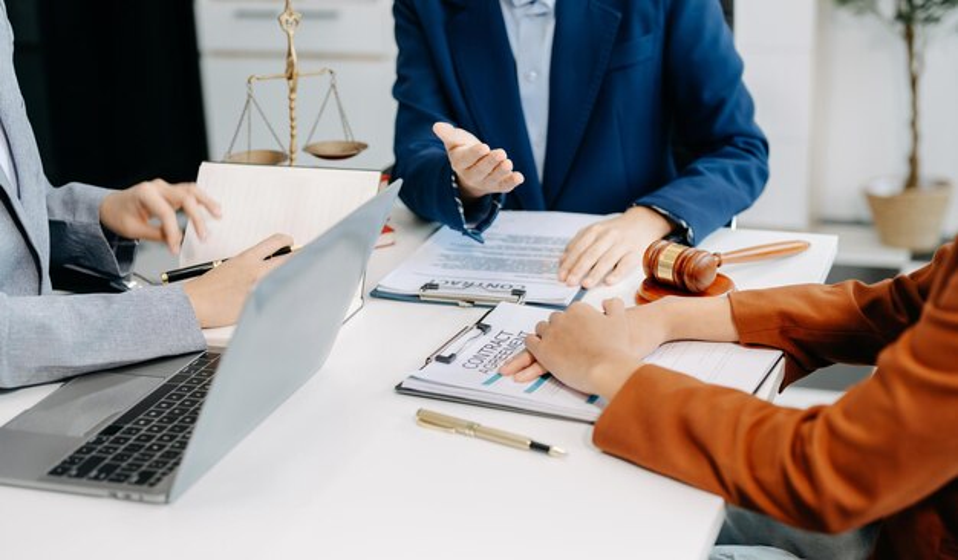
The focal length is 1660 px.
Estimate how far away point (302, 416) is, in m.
1.293
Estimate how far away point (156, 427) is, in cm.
125.4
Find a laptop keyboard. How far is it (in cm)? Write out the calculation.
Location: (146, 432)
Edge pixels: (66, 478), (219, 355)
Span in the image = sqrt((219 - 66)^2 + (478 - 355)^2) = 196 px
Physical span ≈ 14.6 cm
Depth = focal length * physical span / span in the image = 1660 * 14.6 / 196 = 123.7 cm
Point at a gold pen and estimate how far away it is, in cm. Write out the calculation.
Location: (482, 432)
Edge pixels: (417, 415), (565, 453)
Span in the image = sqrt((565 - 417)^2 + (453 - 415)^2) = 153 px
Physical span ≈ 11.6 cm
Depth = focal length * physical span / span in the image = 1660 * 11.6 / 153 = 125.9 cm
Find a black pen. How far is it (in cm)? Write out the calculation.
Location: (210, 266)
Edge pixels: (159, 279), (299, 247)
Span in the image = sqrt((299 - 159)^2 + (279 - 247)^2) = 144 px
Physical span ≈ 12.9 cm
Depth = focal length * physical span / span in the image = 1660 * 12.9 / 144 = 148.7 cm
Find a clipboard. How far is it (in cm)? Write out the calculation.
Location: (467, 297)
Edge pixels: (369, 294), (580, 299)
Span in the image = sqrt((580 - 369)^2 + (299 - 294)^2) = 211 px
Physical span ≈ 19.3 cm
Depth = focal length * physical span / span in the image = 1660 * 19.3 / 211 = 151.8 cm
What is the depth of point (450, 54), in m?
1.922
